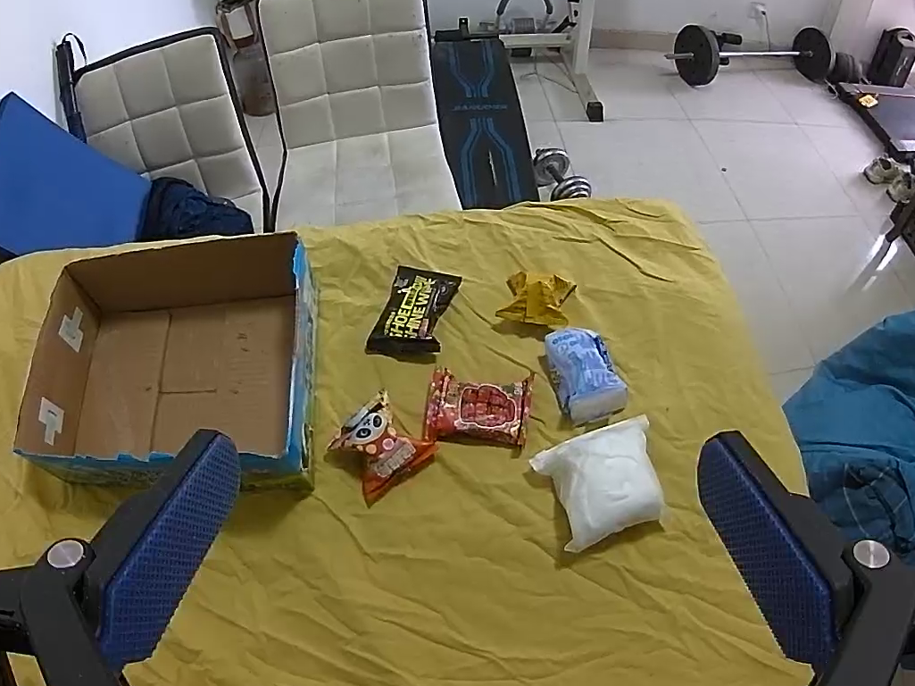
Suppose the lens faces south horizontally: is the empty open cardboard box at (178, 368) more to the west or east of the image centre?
East
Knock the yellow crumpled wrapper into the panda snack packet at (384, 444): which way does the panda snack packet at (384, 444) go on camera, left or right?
Left
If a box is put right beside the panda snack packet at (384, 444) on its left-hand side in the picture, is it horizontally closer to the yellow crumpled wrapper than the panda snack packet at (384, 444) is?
No
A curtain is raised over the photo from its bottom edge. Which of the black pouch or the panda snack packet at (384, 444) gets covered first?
The panda snack packet
